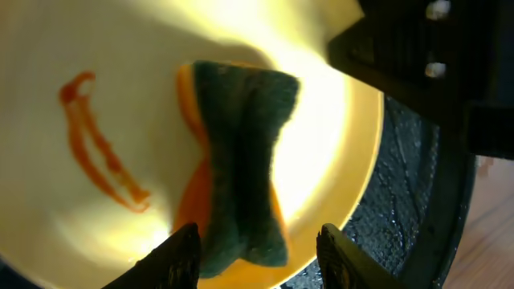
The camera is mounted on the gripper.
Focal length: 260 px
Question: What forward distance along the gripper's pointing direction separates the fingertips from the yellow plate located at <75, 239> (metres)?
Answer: 0.014 m

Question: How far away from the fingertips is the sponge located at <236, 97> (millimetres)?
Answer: 54 mm

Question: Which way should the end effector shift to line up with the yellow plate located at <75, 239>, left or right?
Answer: left

